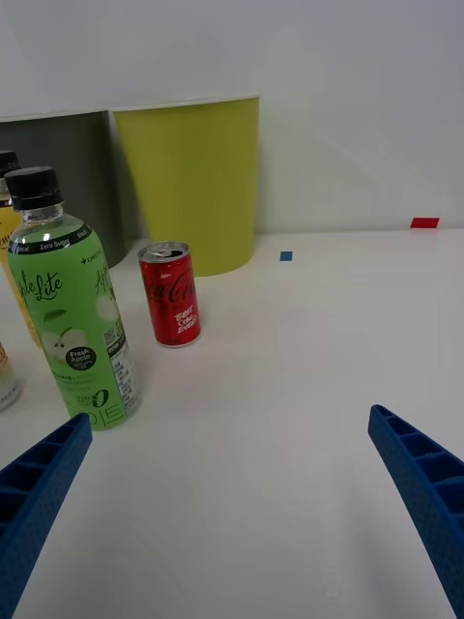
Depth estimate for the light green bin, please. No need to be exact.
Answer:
about 19 inches
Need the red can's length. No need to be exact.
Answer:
about 4 inches
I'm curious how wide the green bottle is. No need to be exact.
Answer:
about 2 inches
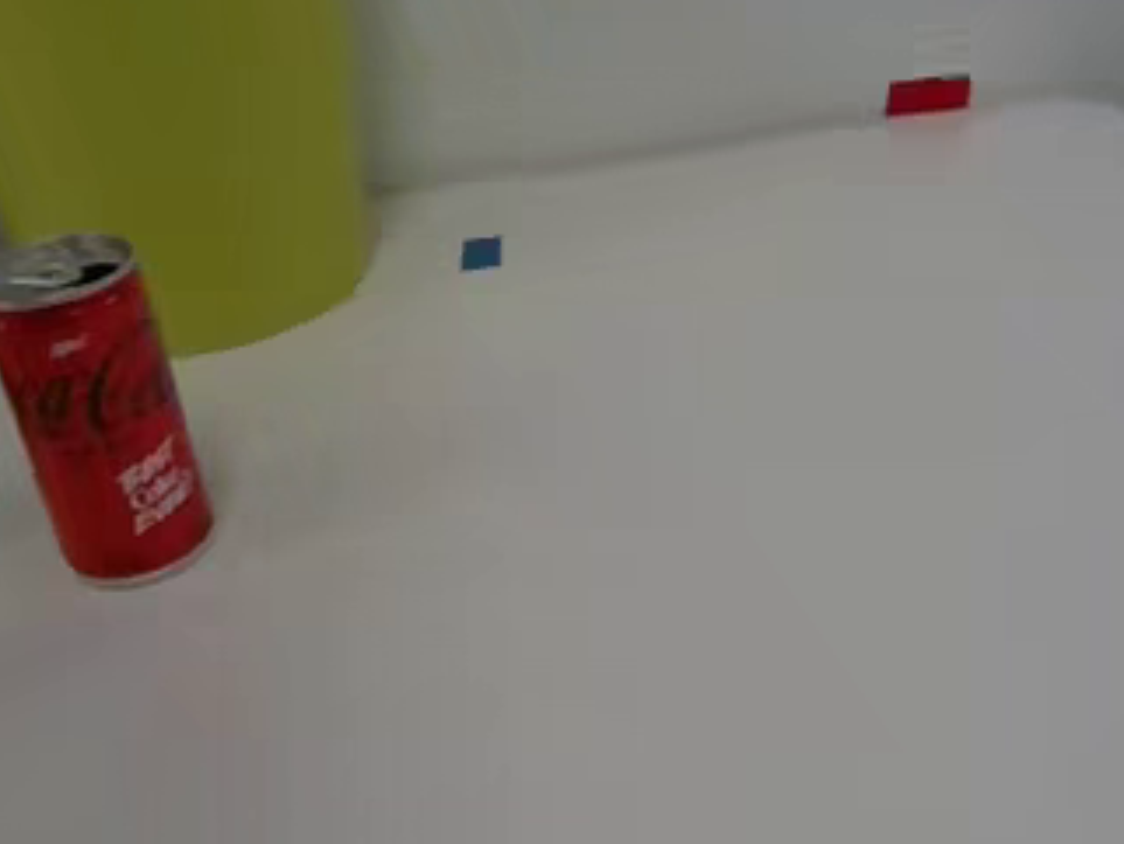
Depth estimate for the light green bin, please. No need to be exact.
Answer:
about 20 inches
